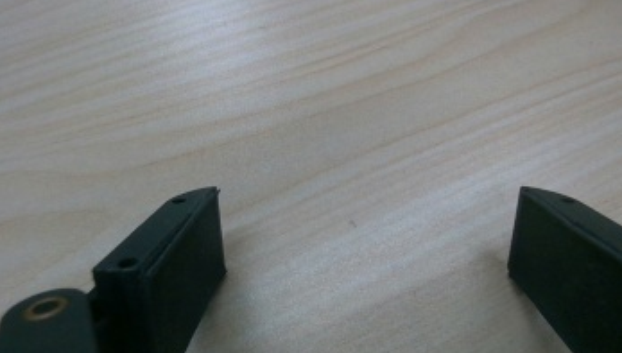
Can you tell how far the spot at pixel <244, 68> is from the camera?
Roughly 7.1 inches.

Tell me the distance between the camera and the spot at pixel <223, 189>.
I'd estimate 6.0 inches.

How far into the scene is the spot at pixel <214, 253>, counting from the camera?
It's roughly 3.9 inches from the lens.

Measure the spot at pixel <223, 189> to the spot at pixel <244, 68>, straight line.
I get 2.4 inches.

